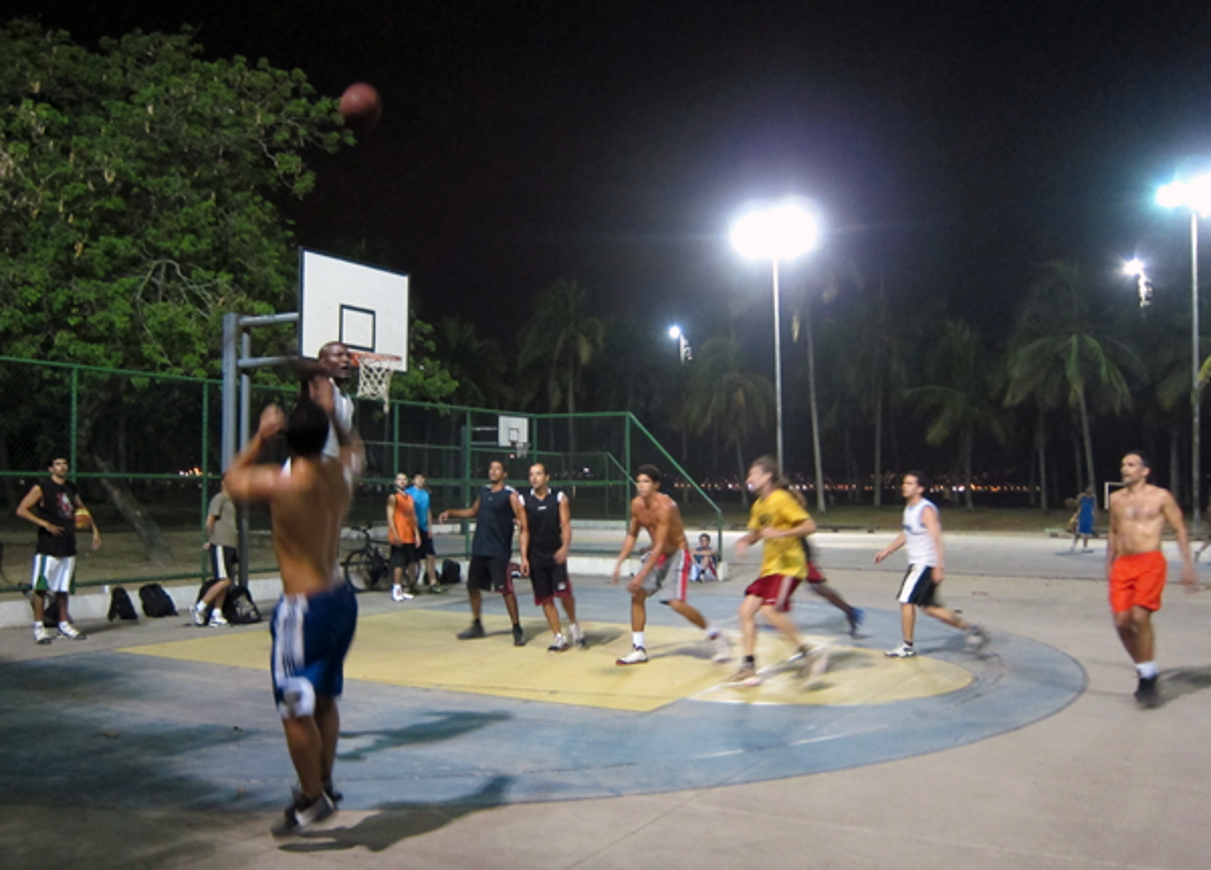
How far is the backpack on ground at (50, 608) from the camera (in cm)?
1114.1
